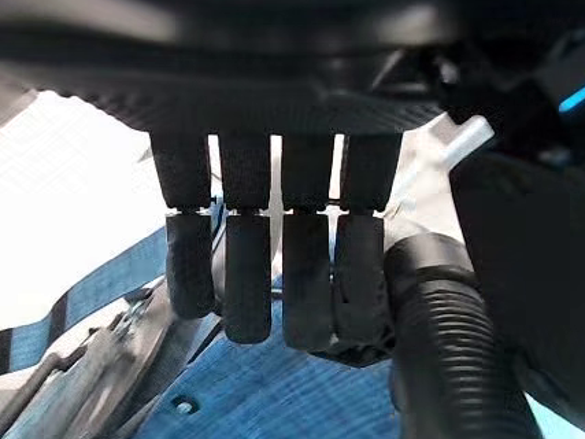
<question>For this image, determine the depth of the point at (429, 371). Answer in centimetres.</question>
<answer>Roughly 7.6 centimetres</answer>
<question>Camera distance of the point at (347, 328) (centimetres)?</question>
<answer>Roughly 10.5 centimetres</answer>
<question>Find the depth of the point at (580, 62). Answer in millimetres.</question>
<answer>Roughly 54 millimetres</answer>
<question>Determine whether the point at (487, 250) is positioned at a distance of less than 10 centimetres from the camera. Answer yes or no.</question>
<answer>Yes</answer>
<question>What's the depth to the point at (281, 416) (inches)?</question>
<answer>Roughly 9.9 inches</answer>
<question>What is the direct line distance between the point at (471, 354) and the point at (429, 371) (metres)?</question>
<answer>Roughly 0.008 metres</answer>
